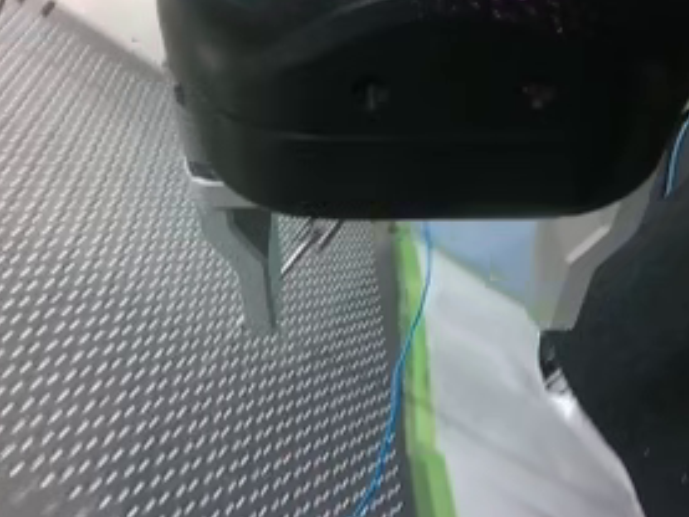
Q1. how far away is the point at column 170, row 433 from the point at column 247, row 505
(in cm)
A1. 8.0 cm.

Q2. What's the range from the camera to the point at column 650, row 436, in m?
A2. 1.006 m.

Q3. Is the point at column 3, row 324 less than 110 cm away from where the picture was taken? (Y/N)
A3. Y.

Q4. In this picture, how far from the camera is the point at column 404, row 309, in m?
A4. 0.943 m.

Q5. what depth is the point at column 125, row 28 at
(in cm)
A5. 102.2 cm.

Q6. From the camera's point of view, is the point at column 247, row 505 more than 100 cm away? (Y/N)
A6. N.

